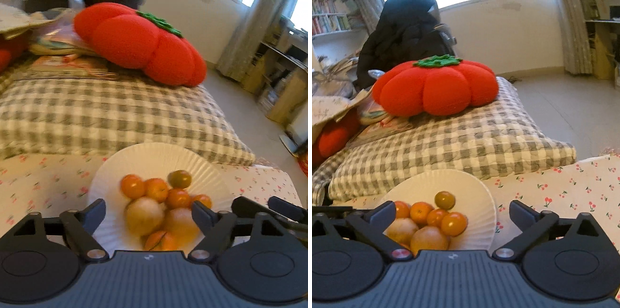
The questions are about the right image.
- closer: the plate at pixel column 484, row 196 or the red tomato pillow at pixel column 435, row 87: the plate
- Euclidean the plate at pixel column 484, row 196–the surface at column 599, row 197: 19.2 centimetres
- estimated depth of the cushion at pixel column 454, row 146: 32.9 centimetres
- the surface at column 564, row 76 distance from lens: 172.6 centimetres
